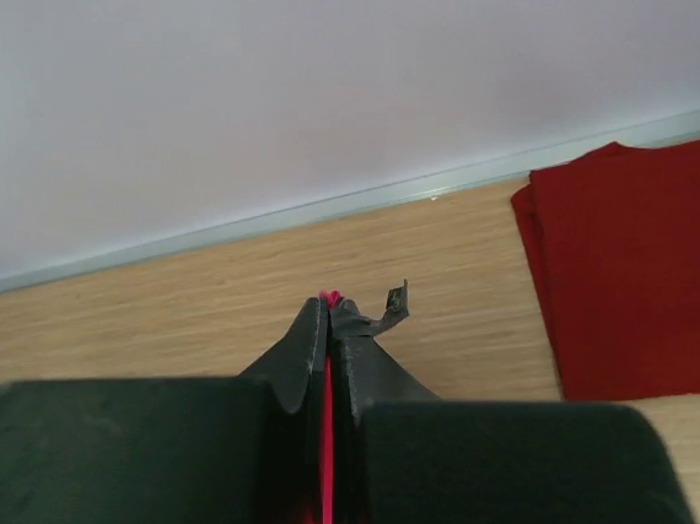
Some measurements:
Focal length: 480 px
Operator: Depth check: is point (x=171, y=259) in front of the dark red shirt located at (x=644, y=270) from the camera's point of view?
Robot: Nope.
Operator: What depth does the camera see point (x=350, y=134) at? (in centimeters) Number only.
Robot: 47.1
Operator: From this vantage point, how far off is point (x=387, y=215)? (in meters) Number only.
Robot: 0.530
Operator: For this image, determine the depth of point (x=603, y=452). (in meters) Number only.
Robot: 0.032
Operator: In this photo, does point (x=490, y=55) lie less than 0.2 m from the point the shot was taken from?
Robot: Nope.
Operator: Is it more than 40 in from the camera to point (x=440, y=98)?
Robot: Nope.
